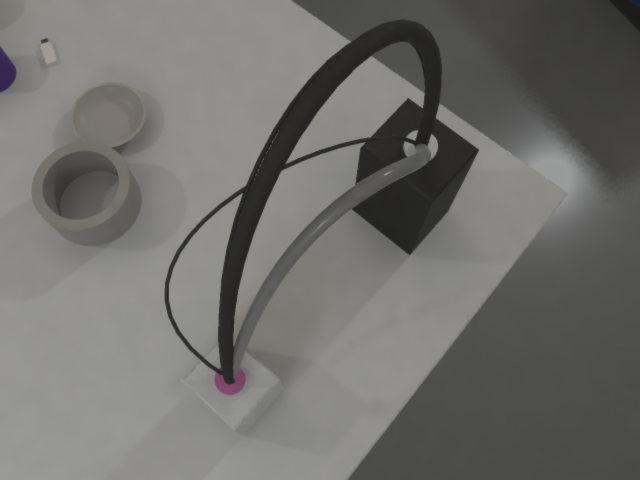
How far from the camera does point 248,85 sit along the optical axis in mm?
753

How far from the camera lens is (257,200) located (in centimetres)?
35.9

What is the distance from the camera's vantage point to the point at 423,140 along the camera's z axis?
53.9cm

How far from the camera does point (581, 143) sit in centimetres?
163.3

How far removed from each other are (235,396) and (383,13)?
1432 millimetres

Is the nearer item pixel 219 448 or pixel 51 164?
pixel 219 448

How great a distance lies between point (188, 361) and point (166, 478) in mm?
109

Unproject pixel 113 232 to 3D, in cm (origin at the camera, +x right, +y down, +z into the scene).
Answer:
(-21.2, -0.8, 67.2)

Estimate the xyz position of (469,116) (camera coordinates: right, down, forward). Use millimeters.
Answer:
(378, -313, 1657)

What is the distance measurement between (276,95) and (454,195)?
0.241 m

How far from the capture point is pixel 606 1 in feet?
5.845

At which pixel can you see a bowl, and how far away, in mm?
(108, 114), 734 mm

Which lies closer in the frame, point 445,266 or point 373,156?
point 373,156

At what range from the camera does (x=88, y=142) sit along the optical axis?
2.206 feet

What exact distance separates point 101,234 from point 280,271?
32.1 centimetres

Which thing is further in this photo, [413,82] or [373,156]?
[413,82]

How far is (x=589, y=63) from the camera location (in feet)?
5.622

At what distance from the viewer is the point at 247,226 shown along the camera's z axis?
37.4 cm
